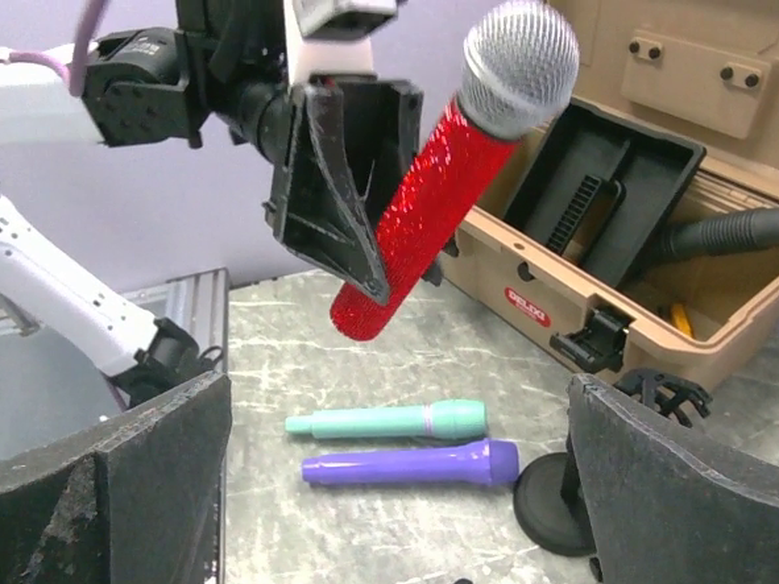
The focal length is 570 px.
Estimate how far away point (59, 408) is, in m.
0.747
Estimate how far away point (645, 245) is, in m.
0.662
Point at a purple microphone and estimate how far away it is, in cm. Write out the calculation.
Location: (480, 462)
Endpoints: (303, 462), (518, 462)
Size in pixels = 518 - 303 = 215 px
True size ≈ 23.2 cm
Depth = focal length * true size / size in pixels = 570 * 23.2 / 215 = 61.5 cm
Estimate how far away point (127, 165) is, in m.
0.776
